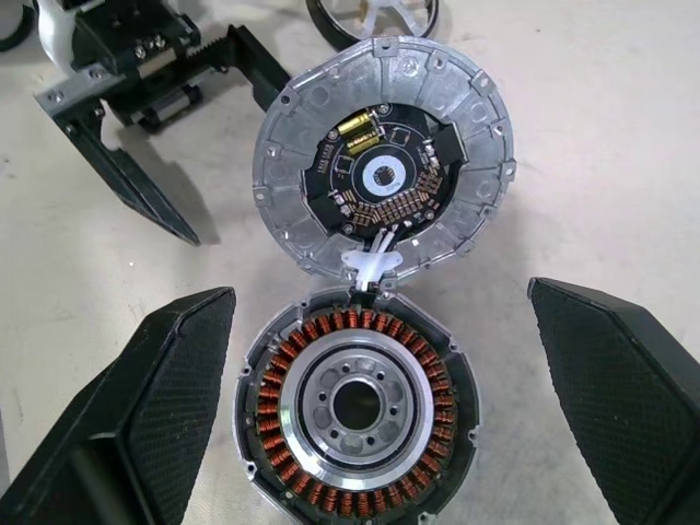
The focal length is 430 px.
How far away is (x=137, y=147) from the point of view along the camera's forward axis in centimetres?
23.1

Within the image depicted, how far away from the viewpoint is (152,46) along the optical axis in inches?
7.80

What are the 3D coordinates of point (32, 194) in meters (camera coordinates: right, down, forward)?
(-0.156, -0.035, 0.214)

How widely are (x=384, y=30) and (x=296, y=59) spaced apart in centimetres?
6.2

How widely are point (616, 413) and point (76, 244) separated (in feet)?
0.737

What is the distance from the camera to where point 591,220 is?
233 millimetres

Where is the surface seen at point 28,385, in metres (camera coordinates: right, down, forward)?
(-0.135, 0.053, 0.183)

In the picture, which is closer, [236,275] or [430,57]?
[430,57]

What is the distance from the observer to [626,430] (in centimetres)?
6.8

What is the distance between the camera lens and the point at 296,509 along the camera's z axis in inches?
5.66

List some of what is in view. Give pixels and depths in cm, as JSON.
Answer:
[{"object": "motor housing", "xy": [359, 412], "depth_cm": 15.4}, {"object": "lid", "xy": [384, 164], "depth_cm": 14.8}]

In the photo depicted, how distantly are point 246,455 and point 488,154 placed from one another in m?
0.133

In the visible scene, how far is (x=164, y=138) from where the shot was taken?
0.234 meters

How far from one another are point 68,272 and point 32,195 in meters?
0.048

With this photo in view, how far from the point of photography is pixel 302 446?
0.488 ft

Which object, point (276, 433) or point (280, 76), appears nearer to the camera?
point (276, 433)

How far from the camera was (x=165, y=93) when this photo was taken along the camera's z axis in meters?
0.227

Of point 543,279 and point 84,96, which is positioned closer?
point 543,279
